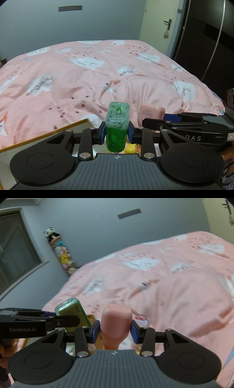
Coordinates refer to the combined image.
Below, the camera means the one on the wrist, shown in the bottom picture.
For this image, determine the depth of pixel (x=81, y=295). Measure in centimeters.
The depth is 66.6 centimeters.

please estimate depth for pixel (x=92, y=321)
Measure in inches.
Pixel (x=92, y=321) sits about 11.5 inches away.

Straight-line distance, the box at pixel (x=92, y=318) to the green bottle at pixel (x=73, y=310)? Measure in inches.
It's about 5.1 inches.

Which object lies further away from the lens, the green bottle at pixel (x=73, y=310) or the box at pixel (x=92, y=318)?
The box sits farther back.

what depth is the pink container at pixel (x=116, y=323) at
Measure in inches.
Around 4.9 inches.

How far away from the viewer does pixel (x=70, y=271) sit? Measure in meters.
Roughly 2.090 meters.

